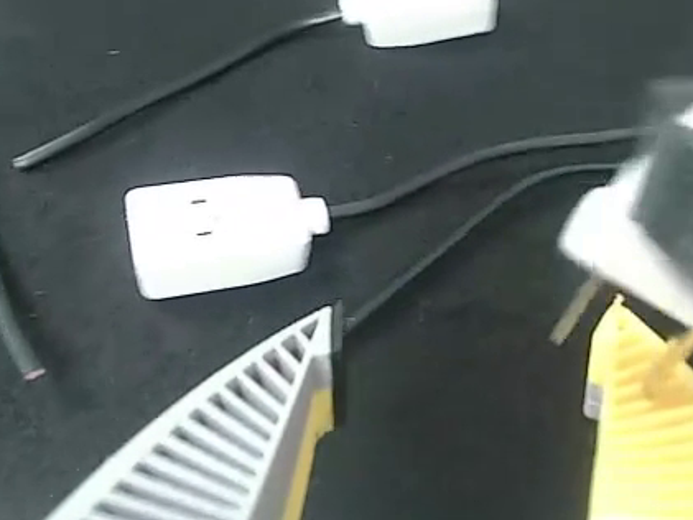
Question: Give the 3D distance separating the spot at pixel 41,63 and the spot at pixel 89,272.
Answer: 11.0 cm

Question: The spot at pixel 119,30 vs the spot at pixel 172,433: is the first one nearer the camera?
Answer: no

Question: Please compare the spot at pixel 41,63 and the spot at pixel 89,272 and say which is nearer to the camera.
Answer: the spot at pixel 89,272

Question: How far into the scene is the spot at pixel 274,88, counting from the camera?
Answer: 29.5 cm

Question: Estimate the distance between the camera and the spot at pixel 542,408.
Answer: 21.5 cm

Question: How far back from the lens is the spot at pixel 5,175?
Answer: 27.1 cm

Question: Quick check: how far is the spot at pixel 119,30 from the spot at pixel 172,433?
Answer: 26.1 cm

